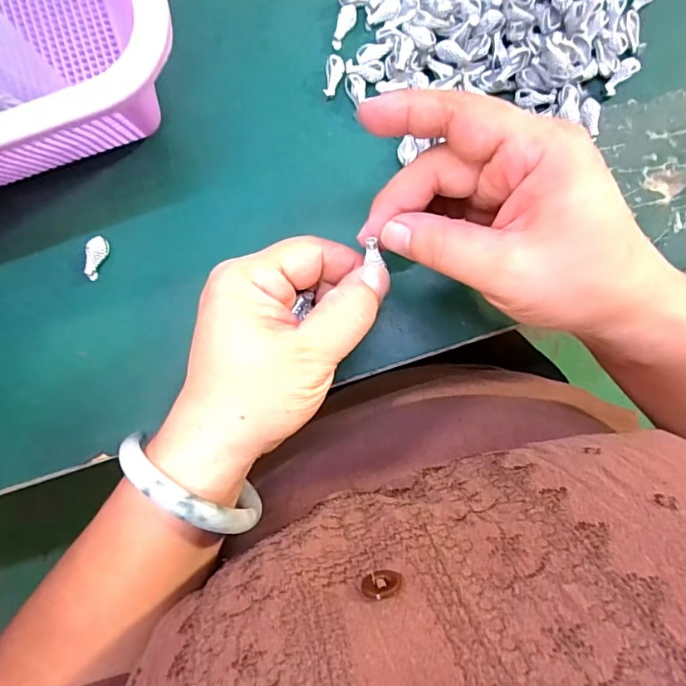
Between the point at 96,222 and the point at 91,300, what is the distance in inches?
1.70

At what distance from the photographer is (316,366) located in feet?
0.62

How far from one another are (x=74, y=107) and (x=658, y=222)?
28.2 centimetres

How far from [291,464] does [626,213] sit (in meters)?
0.21

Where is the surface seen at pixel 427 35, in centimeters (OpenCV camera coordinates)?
(4.5, -16.4, 25.9)

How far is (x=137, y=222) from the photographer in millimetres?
264

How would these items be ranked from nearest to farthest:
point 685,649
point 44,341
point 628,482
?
point 685,649
point 628,482
point 44,341

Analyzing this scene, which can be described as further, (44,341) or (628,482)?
(44,341)

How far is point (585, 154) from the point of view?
0.17m

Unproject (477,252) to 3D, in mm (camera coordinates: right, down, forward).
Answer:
(50, -34, 182)

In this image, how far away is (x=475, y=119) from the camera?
0.17m

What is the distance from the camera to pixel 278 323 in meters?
0.19

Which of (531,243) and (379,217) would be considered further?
(379,217)

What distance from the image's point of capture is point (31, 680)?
0.20m

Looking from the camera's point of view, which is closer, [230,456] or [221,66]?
[230,456]

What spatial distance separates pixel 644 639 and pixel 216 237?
0.790 feet

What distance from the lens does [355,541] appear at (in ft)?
0.58

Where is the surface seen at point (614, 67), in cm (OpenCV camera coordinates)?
(14.5, -14.7, 25.9)

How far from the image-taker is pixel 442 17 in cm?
26.0

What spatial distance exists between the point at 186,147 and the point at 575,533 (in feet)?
0.84

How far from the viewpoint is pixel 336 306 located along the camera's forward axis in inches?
7.52

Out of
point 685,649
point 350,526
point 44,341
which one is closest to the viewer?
point 685,649

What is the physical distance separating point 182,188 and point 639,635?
0.881 feet
